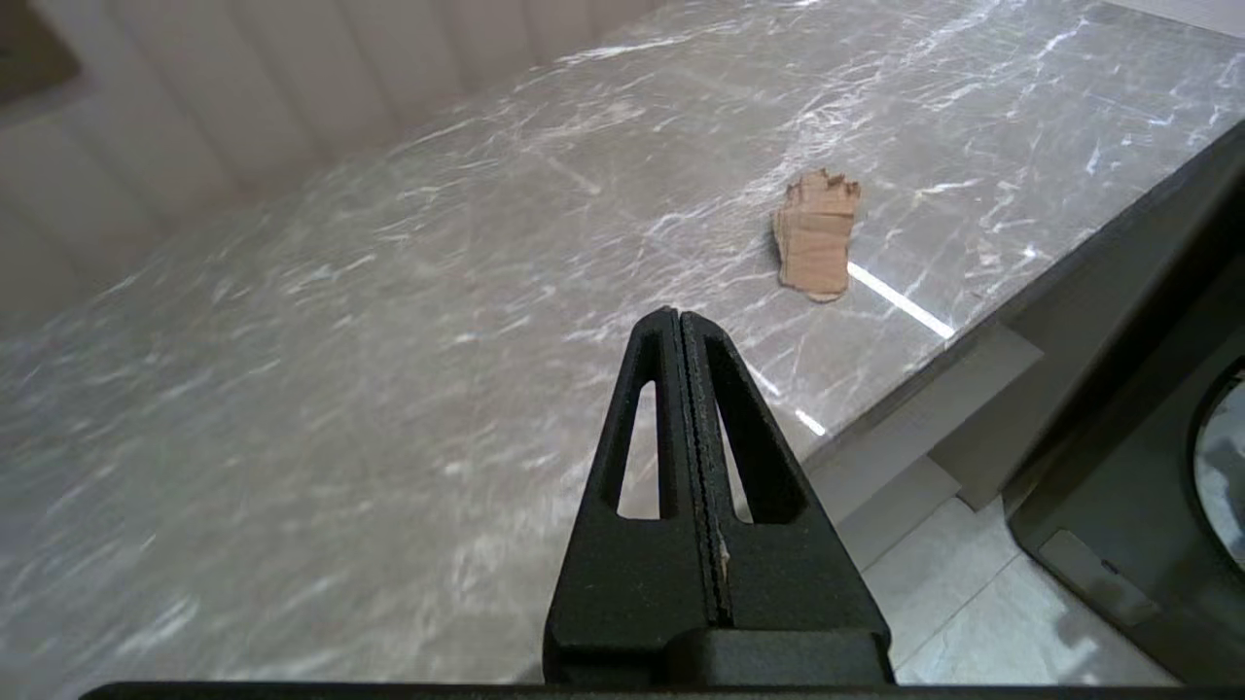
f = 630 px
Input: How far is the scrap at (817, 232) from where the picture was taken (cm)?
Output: 41.5 centimeters
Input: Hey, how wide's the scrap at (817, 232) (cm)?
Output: 5.1 centimeters
